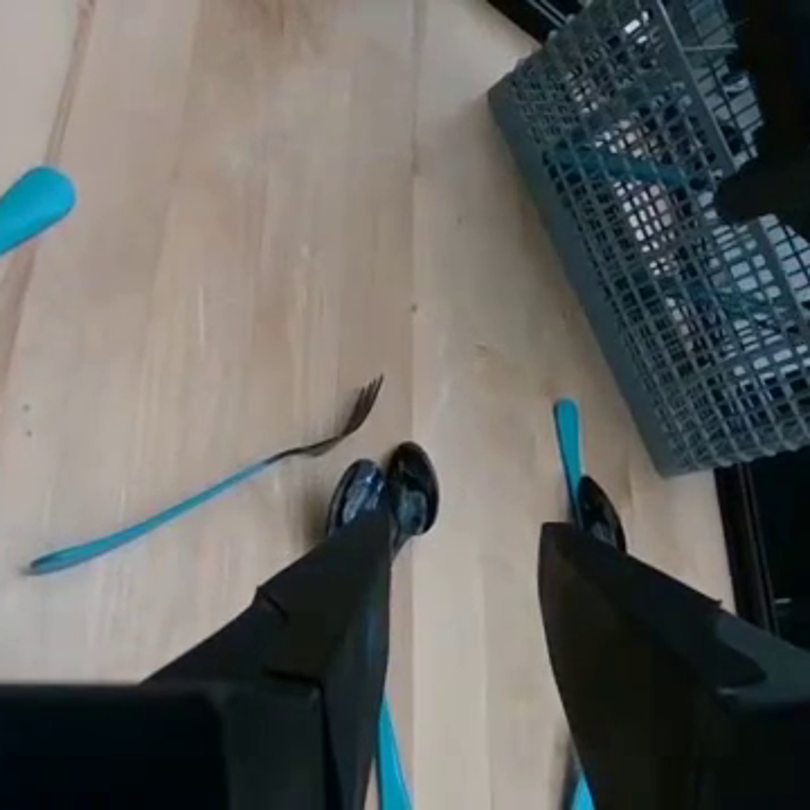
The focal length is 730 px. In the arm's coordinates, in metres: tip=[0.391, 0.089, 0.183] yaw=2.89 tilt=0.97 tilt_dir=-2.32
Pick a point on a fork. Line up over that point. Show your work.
Fork: at (192, 505)
Spot straight below the gripper: (115, 662)
Gap right in the picture: about 0.019 m
Gap up in the picture: about 0.061 m
Picture right, in the arm's axes = (cos(yaw), sin(yaw)) = (cos(2.89), sin(2.89)) = (-0.969, 0.249)
Picture up, in the arm's axes = (-sin(yaw), cos(yaw)) = (-0.249, -0.969)
Move = gap right * picture right + gap up * picture up = 0.019 * (-0.969, 0.249) + 0.061 * (-0.249, -0.969) = (-0.034, -0.054) m
Target = tip + move = (0.391, 0.089) + (-0.034, -0.054) = (0.357, 0.035) m
Length of the move = sqrt((-0.034)^2 + (-0.054)^2) = 0.064 m
Lined up before the move (within 0.02 m)? 0.064 >= 0.02, so no
